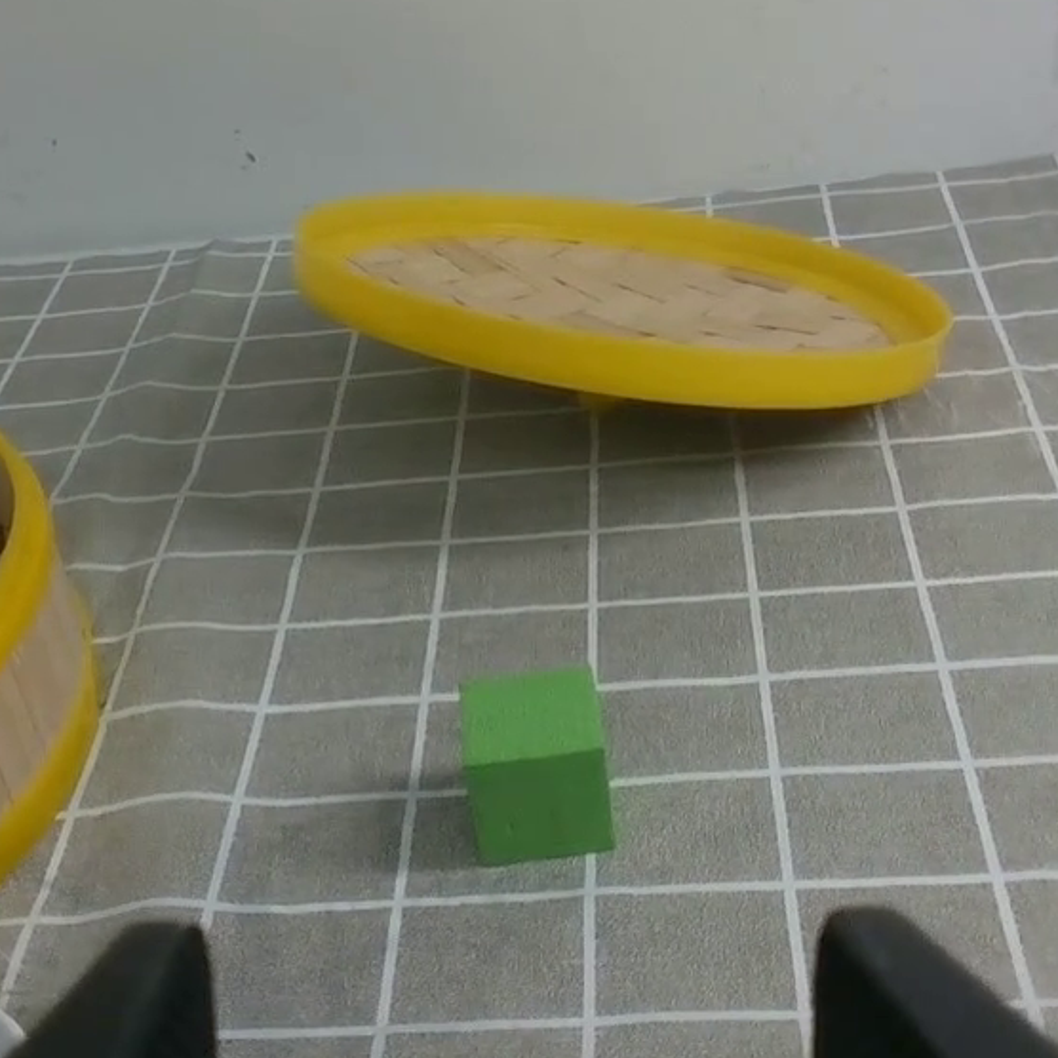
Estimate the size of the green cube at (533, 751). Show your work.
True size ≈ 4.5 cm
Opposite edges: (524, 675), (546, 856)
Apparent size = √((546 - 524)² + (856 - 675)²) = 182 px
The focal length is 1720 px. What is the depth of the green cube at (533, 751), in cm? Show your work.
Distance = focal length × true size / apparent size = 1720 × 4.5 / 182 = 42.5 cm
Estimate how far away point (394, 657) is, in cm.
50.8
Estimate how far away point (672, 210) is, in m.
0.73
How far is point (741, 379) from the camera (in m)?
0.48
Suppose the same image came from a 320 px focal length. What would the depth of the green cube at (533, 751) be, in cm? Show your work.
Distance = focal length × true size / apparent size = 320 × 4.5 / 182 = 7.9 cm
